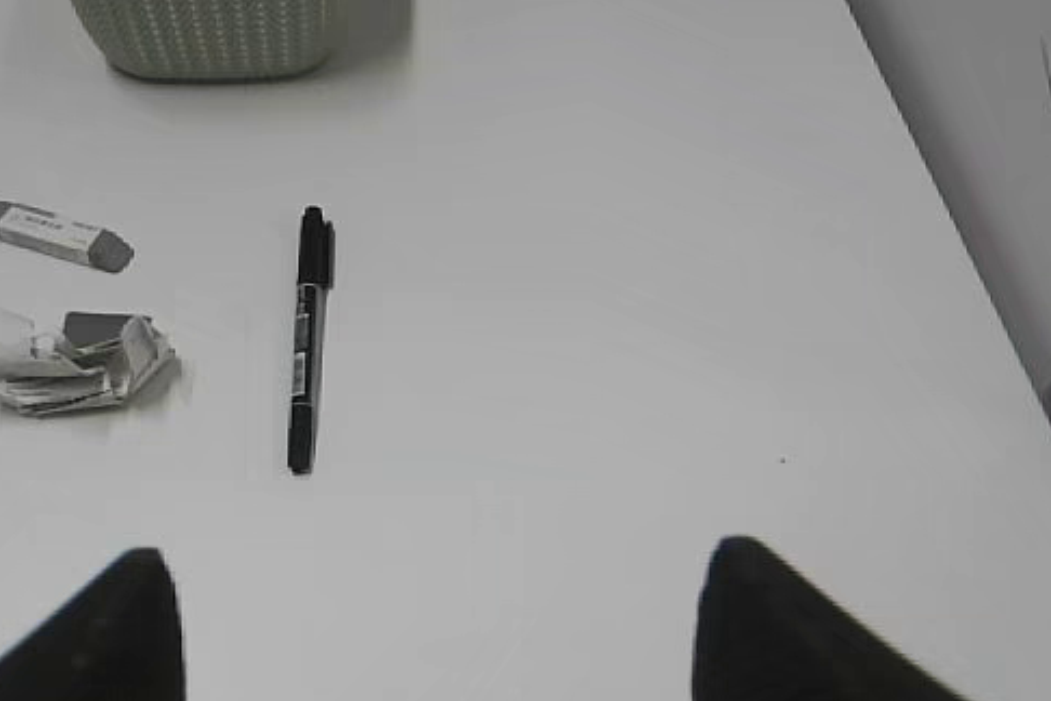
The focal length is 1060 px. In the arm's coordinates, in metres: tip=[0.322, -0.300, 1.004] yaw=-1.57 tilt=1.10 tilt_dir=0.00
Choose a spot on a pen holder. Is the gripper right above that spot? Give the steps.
Pen holder: pixel (180, 3)
Where the gripper would land: below the picture
Gap right in the picture ≈ -0.113 m
Gap up in the picture ≈ 0.396 m
Picture right, in the arm's axes = (cos(yaw), sin(yaw)) = (cos(-1.57), sin(-1.57)) = (0.001, -1.000)
Picture up, in the arm's axes = (-sin(yaw), cos(yaw)) = (1.000, 0.001)
Move = gap right * picture right + gap up * picture up = -0.113 * (0.001, -1.000) + 0.396 * (1.000, 0.001) = (0.396, 0.113) m
New position = tip + move = (0.322, -0.300) + (0.396, 0.113) = (0.718, -0.187) m
Length of the move = sqrt(0.396^2 + 0.113^2) = 0.412 m
Lined up (within 0.02 m)? 0.412 >= 0.02, so no
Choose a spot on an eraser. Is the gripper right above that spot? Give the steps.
Eraser: pixel (42, 230)
Where the gripper would land: below the picture
Gap right in the picture ≈ -0.166 m
Gap up in the picture ≈ 0.291 m
Picture right, in the arm's axes = (cos(yaw), sin(yaw)) = (cos(-1.57), sin(-1.57)) = (0.001, -1.000)
Picture up, in the arm's axes = (-sin(yaw), cos(yaw)) = (1.000, 0.001)
Move = gap right * picture right + gap up * picture up = -0.166 * (0.001, -1.000) + 0.291 * (1.000, 0.001) = (0.291, 0.166) m
New position = tip + move = (0.322, -0.300) + (0.291, 0.166) = (0.613, -0.134) m
Length of the move = sqrt(0.291^2 + 0.166^2) = 0.335 m
Lined up (within 0.02 m)? 0.335 >= 0.02, so no
